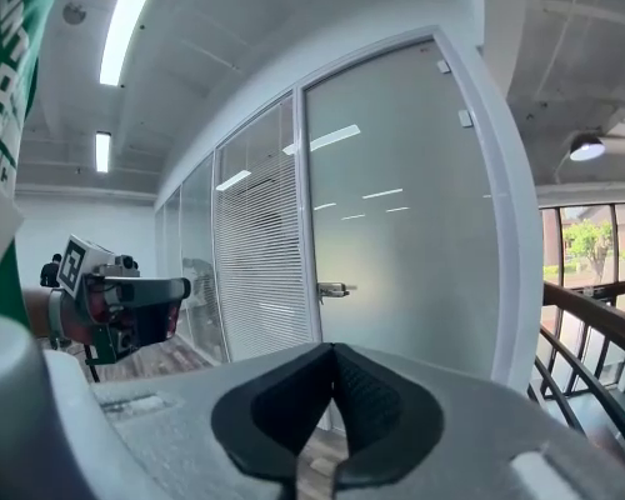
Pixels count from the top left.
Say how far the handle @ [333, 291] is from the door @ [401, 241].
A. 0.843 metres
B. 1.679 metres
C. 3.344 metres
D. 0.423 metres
D
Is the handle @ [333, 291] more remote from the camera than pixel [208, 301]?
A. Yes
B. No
B
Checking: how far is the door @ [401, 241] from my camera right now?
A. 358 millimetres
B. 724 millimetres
B
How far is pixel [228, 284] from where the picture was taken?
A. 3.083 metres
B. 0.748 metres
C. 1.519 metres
C
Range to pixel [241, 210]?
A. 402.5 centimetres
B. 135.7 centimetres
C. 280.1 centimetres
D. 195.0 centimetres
B
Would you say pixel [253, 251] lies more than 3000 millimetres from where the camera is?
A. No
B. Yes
A
